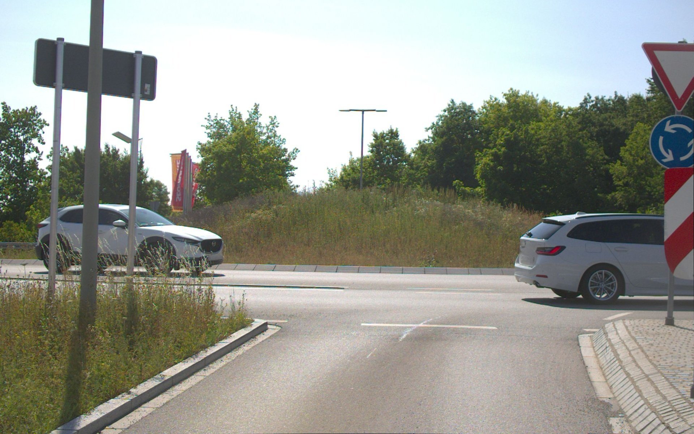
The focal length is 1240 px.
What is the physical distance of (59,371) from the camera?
29.6 ft

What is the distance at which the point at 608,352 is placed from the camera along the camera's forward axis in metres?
12.8

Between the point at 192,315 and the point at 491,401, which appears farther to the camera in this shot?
the point at 192,315

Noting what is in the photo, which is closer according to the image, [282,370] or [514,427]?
[514,427]

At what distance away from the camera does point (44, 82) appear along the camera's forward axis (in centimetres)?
1310

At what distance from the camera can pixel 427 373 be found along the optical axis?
1090 centimetres

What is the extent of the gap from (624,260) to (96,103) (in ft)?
32.9

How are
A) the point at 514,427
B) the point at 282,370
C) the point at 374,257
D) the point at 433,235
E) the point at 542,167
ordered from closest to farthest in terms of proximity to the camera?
the point at 514,427, the point at 282,370, the point at 374,257, the point at 433,235, the point at 542,167

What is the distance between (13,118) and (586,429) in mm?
70256

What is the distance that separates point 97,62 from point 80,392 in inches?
244

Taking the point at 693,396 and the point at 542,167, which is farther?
the point at 542,167

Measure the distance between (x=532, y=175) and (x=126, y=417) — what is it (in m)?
72.6

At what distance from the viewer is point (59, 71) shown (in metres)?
13.2

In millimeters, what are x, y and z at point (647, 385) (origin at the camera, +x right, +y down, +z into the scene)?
(2336, 1324, 9542)

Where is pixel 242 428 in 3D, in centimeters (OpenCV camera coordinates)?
(-67, 141, 816)

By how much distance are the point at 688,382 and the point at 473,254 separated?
25.7m

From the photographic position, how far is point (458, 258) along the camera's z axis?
3430cm

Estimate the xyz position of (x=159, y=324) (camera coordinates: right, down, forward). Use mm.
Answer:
(-1708, 1032, 11454)

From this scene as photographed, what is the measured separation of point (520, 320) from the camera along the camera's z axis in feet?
52.7

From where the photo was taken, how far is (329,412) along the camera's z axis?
8.77 metres

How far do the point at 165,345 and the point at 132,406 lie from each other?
2589mm

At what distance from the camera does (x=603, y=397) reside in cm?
973

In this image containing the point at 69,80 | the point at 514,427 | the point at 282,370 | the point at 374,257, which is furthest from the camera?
the point at 374,257
